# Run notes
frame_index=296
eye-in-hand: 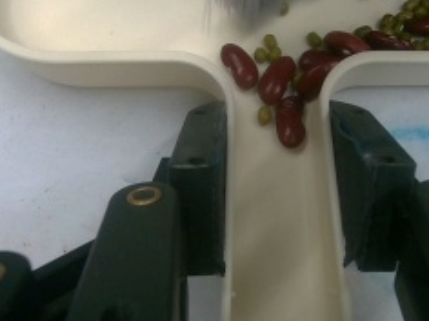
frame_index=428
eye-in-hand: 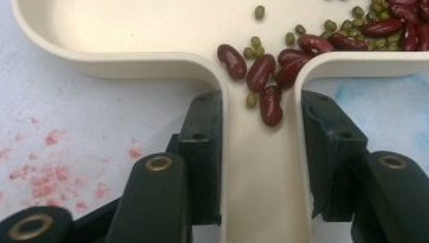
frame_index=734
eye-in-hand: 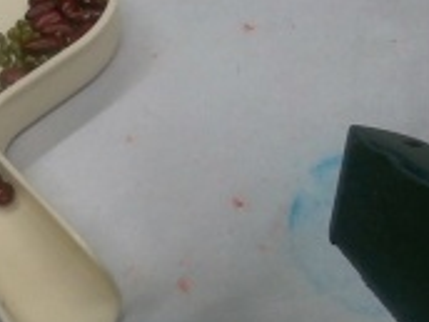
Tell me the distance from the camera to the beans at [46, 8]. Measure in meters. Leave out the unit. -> 0.206
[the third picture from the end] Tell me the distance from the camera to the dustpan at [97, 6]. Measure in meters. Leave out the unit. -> 0.122
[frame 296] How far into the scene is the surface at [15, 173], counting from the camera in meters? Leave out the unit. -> 0.119
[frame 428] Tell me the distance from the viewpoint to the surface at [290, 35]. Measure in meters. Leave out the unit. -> 0.115
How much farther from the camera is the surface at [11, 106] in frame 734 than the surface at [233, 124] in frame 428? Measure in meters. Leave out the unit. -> 0.063
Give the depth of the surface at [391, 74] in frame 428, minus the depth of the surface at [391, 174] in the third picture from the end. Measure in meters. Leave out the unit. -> 0.042
